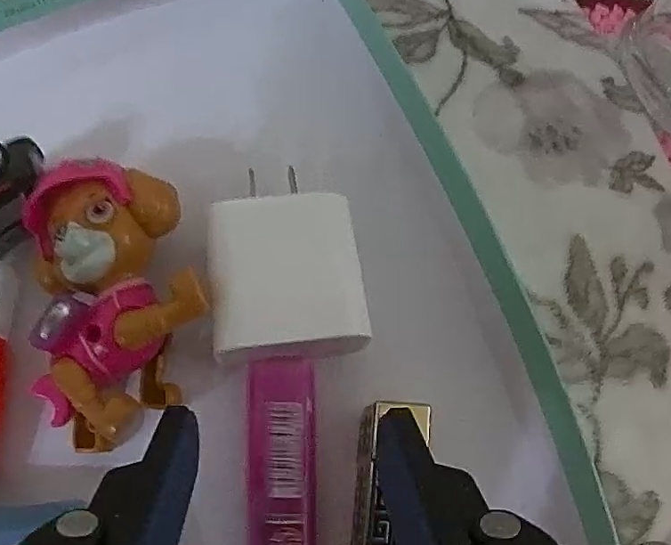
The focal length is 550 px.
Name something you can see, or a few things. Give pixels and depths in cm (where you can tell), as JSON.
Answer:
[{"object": "green-rimmed white tray", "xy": [416, 77]}, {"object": "white plug", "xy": [286, 273], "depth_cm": 14.3}, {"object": "pink tube", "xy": [282, 505], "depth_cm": 13.7}]

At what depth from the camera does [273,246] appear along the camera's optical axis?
0.477 ft

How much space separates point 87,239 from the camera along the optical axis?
5.17 inches

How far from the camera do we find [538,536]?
73 millimetres

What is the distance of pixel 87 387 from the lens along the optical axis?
0.13 meters

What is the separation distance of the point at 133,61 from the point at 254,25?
0.05 m

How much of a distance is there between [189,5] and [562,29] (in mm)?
175

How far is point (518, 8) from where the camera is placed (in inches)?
9.20

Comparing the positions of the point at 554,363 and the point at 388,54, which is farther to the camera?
the point at 388,54

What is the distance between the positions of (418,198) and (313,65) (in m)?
0.07

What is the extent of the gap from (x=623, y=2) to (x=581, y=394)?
0.23 metres

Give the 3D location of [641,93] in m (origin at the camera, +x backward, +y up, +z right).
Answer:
(-0.229, 0.087, 0.152)

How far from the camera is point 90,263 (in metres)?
0.13

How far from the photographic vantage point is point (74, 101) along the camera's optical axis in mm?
186

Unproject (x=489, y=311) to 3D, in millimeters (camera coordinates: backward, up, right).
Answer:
(-168, -12, 48)

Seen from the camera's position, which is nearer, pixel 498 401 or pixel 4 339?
pixel 4 339

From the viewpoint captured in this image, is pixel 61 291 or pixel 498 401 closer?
pixel 61 291

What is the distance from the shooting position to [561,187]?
0.20 metres
